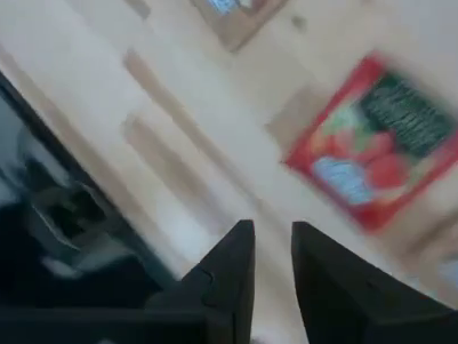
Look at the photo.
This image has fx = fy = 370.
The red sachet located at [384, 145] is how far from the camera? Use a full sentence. Seen from the camera, the red sachet located at [384, 145] lies at a depth of 18.4 cm.
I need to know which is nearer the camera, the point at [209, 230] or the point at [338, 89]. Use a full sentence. Of the point at [209, 230] and the point at [338, 89], the camera is closer to the point at [338, 89].
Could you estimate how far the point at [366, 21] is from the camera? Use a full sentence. In camera coordinates, the point at [366, 21] has a depth of 17.2 cm.
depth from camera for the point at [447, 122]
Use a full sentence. The distance between the lens and the point at [447, 122] is 16.9 cm.
